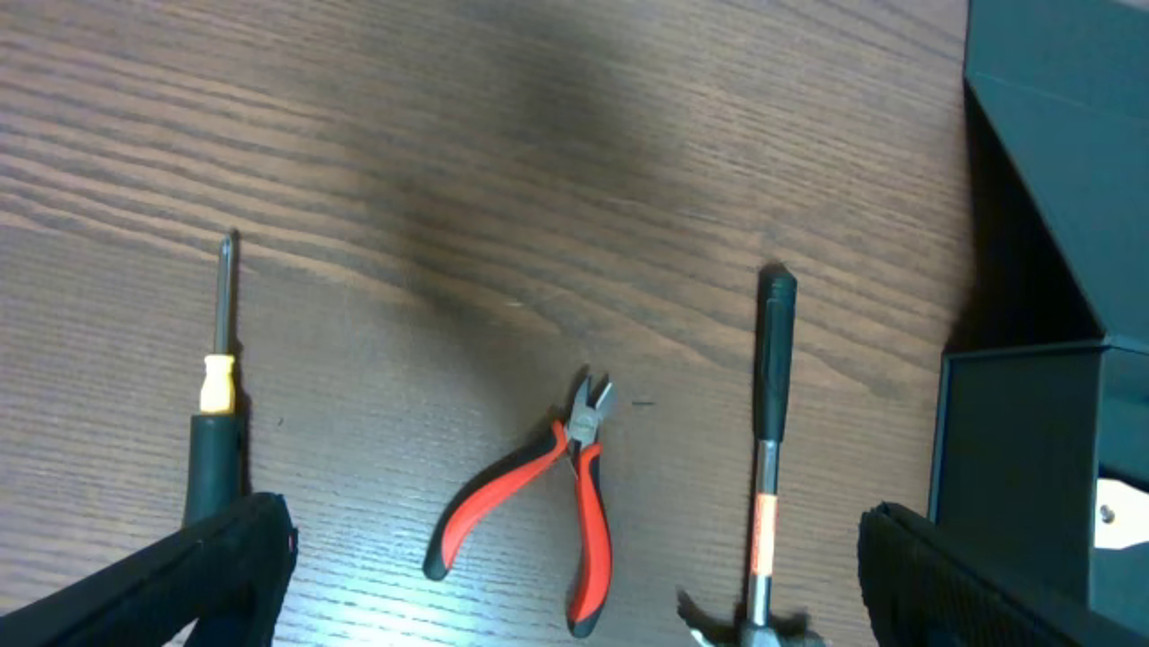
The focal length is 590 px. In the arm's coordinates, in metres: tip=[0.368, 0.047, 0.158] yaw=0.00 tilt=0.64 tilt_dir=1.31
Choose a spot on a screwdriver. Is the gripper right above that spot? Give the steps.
Screwdriver: at (218, 425)
Where the gripper would land: (503, 457)
Gap right in the picture ≈ -0.113 m
Gap up in the picture ≈ 0.013 m
Picture right, in the arm's axes = (cos(yaw), sin(yaw)) = (cos(0.00), sin(0.00)) = (1.000, 0.000)
Picture up, in the arm's axes = (-sin(yaw), cos(yaw)) = (0.000, 1.000)
Move = gap right × picture right + gap up × picture up = -0.113 × (1.000, 0.000) + 0.013 × (0.000, 1.000) = (-0.113, 0.013) m
Target = tip + move = (0.368, 0.047) + (-0.113, 0.013) = (0.255, 0.060) m
Distance to move = √((-0.113)² + 0.013²) = 0.114 m
Lined up (within 0.02 m)? 0.114 ≥ 0.02, so no
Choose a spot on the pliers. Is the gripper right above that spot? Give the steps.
Pliers: at (571, 439)
Where the gripper would land: (503, 457)
Gap right in the picture ≈ 0.029 m
Gap up in the picture ≈ 0.009 m
Picture right, in the arm's axes = (cos(yaw), sin(yaw)) = (cos(0.00), sin(0.00)) = (1.000, 0.000)
Picture up, in the arm's axes = (-sin(yaw), cos(yaw)) = (0.000, 1.000)
Move = gap right × picture right + gap up × picture up = 0.029 × (1.000, 0.000) + 0.009 × (0.000, 1.000) = (0.029, 0.009) m
Target = tip + move = (0.368, 0.047) + (0.029, 0.009) = (0.397, 0.056) m
Distance to move = √(0.029² + 0.009²) = 0.030 m
Lined up (within 0.02 m)? 0.030 ≥ 0.02, so no
